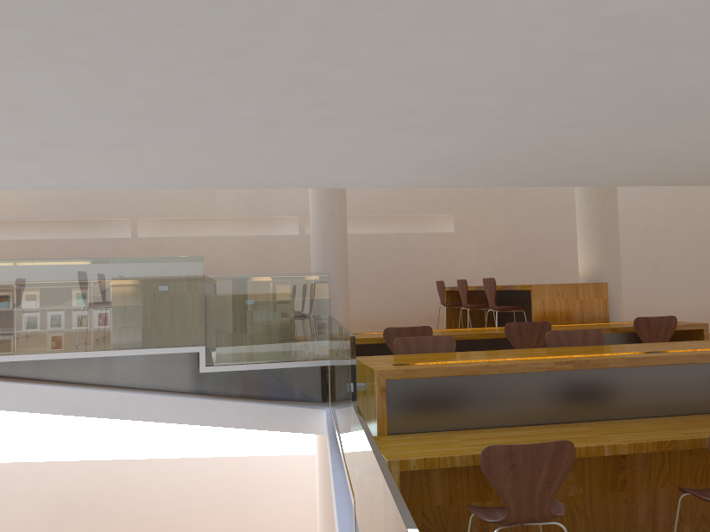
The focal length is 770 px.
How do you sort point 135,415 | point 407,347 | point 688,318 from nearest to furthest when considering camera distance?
point 407,347 < point 135,415 < point 688,318

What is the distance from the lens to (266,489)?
1031 cm

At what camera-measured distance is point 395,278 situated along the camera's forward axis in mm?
10663

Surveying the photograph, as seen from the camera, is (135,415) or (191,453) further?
(191,453)

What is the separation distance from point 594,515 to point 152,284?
4.11 m

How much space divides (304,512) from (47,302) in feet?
17.6

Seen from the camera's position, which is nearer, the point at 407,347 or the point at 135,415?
the point at 407,347

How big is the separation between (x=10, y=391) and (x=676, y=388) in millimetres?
4961

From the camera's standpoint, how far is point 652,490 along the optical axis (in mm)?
3835

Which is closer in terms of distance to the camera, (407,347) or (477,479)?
(477,479)

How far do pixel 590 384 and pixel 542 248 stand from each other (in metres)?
7.35

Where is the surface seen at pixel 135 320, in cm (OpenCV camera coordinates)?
(-183, 45, 647)

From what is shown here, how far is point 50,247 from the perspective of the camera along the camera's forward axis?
10014mm

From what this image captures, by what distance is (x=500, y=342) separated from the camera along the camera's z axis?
701cm

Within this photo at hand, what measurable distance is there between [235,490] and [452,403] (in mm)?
7194

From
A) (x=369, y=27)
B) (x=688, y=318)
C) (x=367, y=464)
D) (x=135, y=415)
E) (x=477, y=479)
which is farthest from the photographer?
(x=688, y=318)

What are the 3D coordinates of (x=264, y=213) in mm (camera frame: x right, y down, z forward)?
(-1228, -717, 10427)

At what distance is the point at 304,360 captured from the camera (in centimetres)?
681

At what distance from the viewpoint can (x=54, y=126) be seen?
107cm

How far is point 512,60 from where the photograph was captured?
0.81 m

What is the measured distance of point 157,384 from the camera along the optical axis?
672 cm

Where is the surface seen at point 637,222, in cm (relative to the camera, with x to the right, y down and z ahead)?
(377, -59, 1007)

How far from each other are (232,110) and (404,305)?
383 inches
